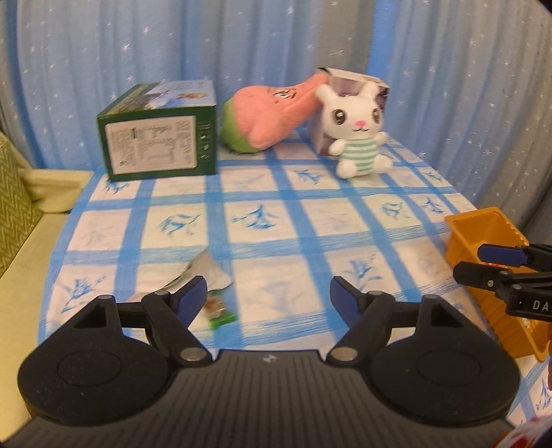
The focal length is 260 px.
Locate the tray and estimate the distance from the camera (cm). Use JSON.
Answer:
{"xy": [483, 228], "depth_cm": 36.0}

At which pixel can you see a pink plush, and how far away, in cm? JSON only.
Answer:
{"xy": [272, 116], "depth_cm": 45.1}

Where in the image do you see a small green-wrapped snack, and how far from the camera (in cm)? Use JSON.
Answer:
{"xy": [221, 315], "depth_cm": 24.4}

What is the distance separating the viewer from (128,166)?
388 millimetres

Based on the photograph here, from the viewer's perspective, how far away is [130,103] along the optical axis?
368 mm

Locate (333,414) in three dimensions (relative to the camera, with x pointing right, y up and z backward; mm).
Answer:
(13, -40, -40)

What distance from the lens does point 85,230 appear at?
0.996 feet

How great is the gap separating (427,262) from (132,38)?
883 mm

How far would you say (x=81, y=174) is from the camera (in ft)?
2.370

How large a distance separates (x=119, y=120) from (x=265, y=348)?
38.1 cm

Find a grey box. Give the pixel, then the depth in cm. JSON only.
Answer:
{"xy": [348, 81], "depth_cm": 44.3}

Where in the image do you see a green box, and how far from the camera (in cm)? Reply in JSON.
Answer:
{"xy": [158, 138], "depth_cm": 37.3}

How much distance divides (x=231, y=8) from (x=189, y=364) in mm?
743

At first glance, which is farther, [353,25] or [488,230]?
[353,25]

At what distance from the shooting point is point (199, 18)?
1.800ft

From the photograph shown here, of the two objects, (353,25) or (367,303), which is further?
(353,25)

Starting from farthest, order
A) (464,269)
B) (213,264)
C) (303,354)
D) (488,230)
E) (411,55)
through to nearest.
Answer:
(411,55)
(488,230)
(213,264)
(464,269)
(303,354)

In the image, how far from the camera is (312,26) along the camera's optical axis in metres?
0.523

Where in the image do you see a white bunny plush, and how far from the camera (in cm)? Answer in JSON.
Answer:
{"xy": [358, 134], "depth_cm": 43.4}

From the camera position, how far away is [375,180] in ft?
1.604

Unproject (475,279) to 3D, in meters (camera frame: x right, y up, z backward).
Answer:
(0.160, -0.048, -0.149)

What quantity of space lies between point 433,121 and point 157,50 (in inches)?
34.64

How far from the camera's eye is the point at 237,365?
0.056 meters
